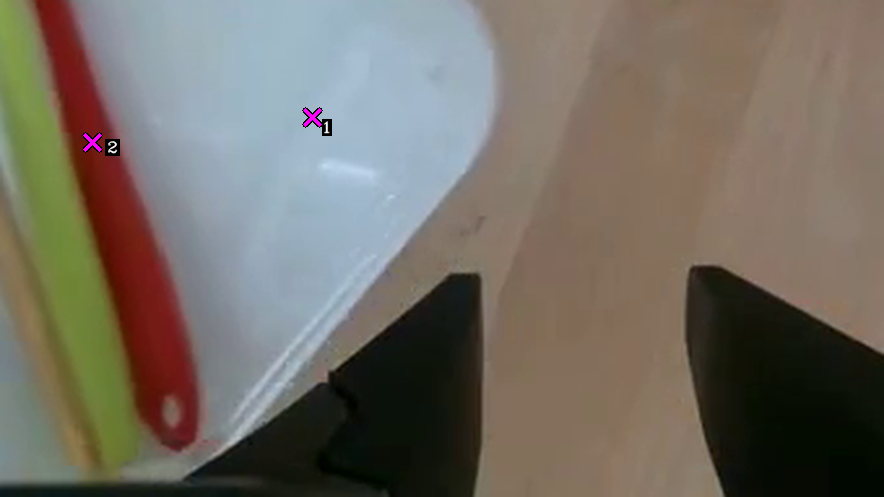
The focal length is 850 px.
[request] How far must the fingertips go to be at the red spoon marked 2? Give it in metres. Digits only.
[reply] 0.15
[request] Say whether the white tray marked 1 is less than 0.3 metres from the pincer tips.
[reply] Yes
